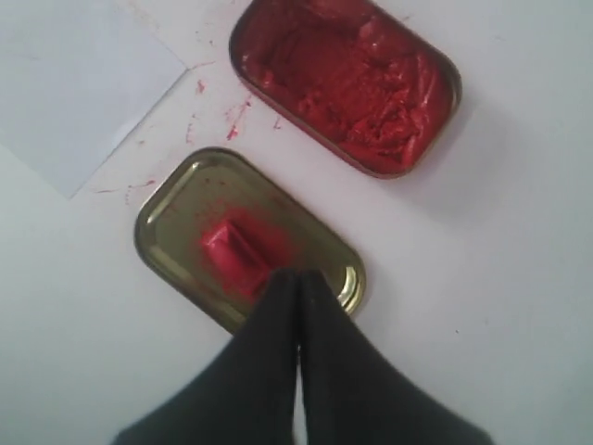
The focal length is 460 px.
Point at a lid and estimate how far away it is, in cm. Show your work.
Pixel: (177, 223)
Edges: (204, 312), (295, 200)
Apparent size = √((295 - 204)² + (312 - 200)²) = 144 px
Real size ≈ 8.7 cm
Distance from the camera = focal length · real size / apparent size = 460 · 8.7 / 144 = 27.8 cm
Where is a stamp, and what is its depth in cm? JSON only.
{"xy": [233, 248], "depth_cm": 25.3}
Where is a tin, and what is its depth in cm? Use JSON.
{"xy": [347, 83], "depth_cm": 28.2}
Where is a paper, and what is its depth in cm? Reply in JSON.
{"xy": [75, 83], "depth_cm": 27.4}
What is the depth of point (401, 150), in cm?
27.7
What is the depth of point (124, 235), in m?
0.28
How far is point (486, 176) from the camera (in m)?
0.29
